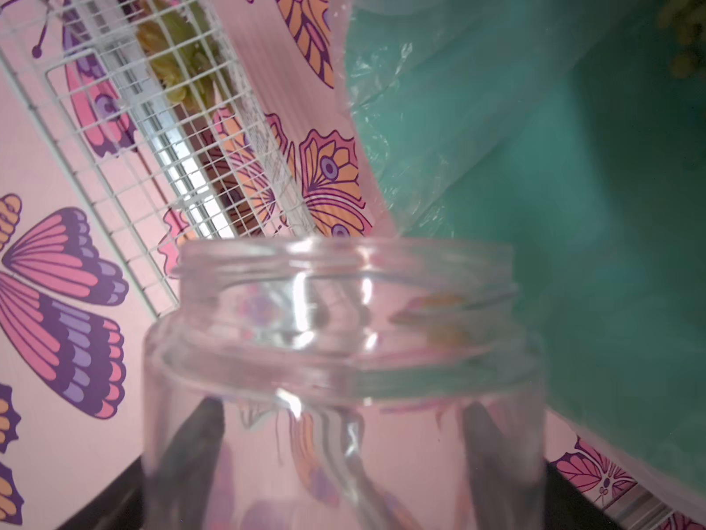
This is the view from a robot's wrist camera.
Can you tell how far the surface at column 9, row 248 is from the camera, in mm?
281

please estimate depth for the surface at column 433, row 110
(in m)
0.201

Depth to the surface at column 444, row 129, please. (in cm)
20.6

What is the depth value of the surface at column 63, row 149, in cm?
27.6

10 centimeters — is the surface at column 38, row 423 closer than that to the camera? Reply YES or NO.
NO

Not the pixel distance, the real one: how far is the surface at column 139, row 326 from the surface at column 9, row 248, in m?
0.140

